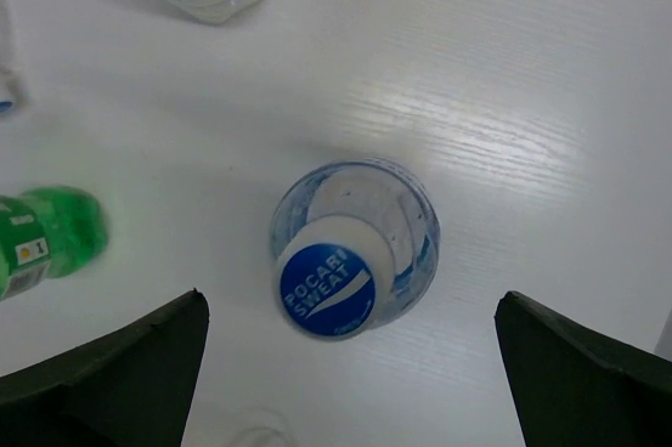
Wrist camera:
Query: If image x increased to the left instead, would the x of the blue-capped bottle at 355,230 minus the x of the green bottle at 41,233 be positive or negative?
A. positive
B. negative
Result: B.
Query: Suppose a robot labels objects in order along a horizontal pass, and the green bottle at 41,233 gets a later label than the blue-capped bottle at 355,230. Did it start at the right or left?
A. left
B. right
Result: B.
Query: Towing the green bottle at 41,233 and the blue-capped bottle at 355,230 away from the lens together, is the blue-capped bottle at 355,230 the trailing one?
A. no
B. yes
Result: B.
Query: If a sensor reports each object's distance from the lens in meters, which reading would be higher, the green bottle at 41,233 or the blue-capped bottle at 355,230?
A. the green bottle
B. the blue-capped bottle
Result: A.
